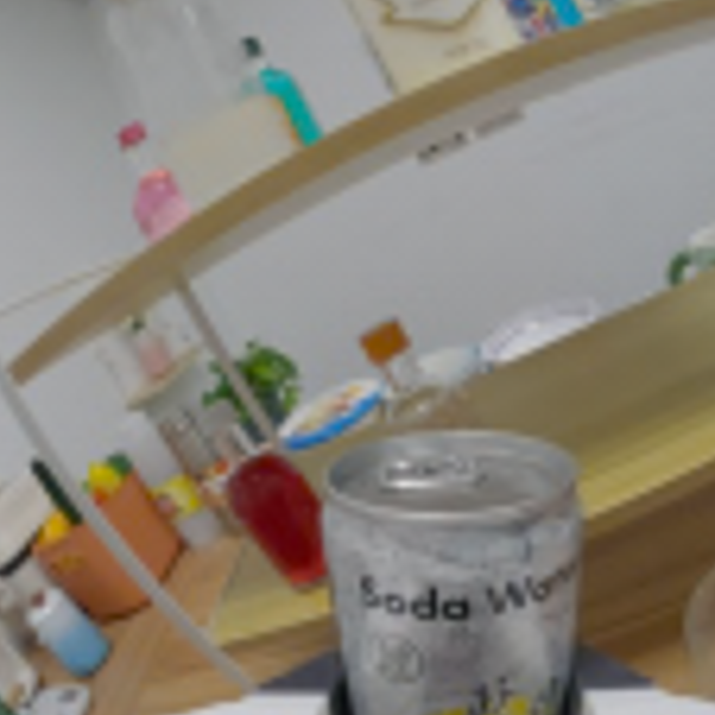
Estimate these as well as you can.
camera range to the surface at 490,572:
8.0 cm
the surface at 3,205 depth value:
116.9 cm
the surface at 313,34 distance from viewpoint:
177.8 cm
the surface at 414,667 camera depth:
8.4 cm
